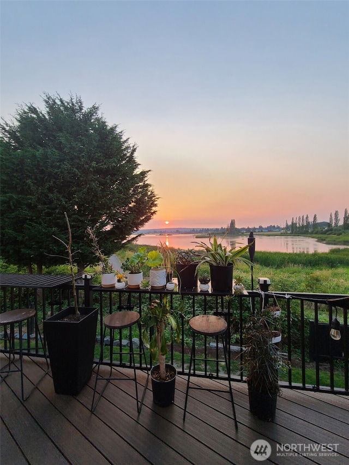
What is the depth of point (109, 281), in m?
1.865
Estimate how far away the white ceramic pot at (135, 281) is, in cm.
182.2
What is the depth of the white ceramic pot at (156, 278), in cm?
175.9
